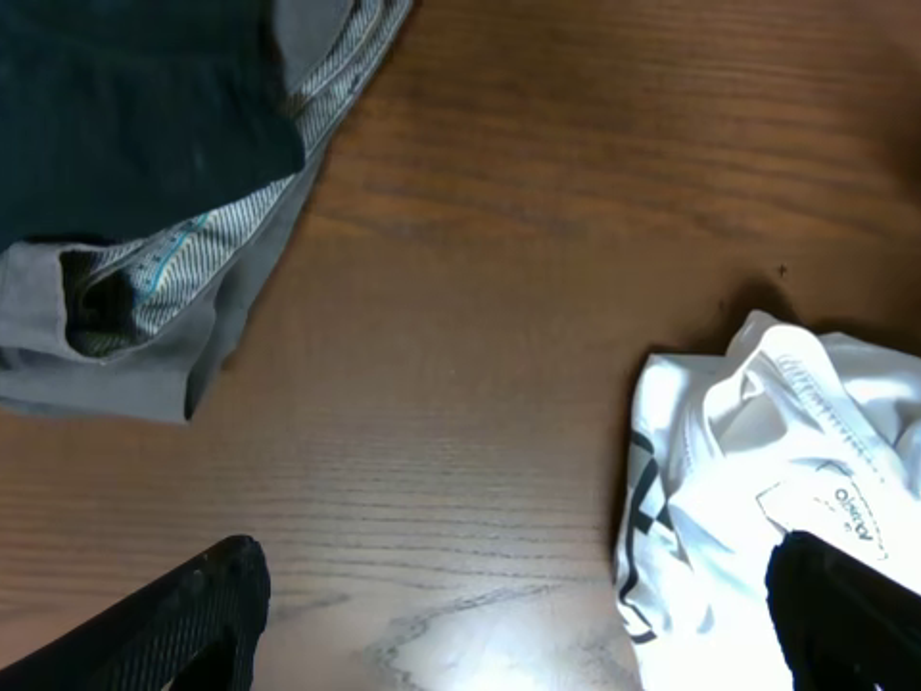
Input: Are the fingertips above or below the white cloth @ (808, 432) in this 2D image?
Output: Below
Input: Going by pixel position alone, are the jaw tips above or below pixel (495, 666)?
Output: Above
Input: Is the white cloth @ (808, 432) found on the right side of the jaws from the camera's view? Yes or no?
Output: Yes
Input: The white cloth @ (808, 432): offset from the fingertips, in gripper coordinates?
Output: Right by 122 millimetres, down by 76 millimetres and forward by 149 millimetres
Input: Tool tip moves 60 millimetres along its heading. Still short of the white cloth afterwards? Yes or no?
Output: Yes
